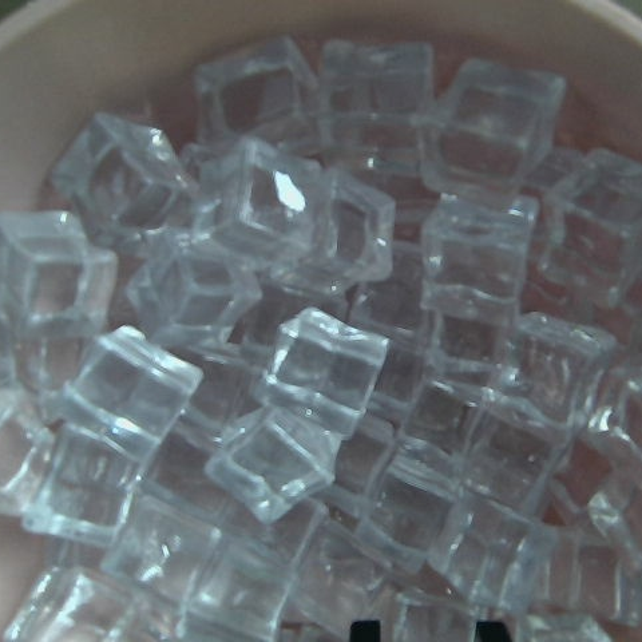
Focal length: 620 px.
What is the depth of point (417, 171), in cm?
13.4
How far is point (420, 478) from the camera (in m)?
0.161
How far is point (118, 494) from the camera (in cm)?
14.6
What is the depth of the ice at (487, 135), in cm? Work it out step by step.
True span ≈ 2.7 cm
Opposite edges: (472, 199), (504, 67)
Span in the image = √((504 - 472)² + (199 - 67)²) = 136 px
Depth = focal length · true span / span in the image = 620 · 2.7 / 136 = 12.3 cm
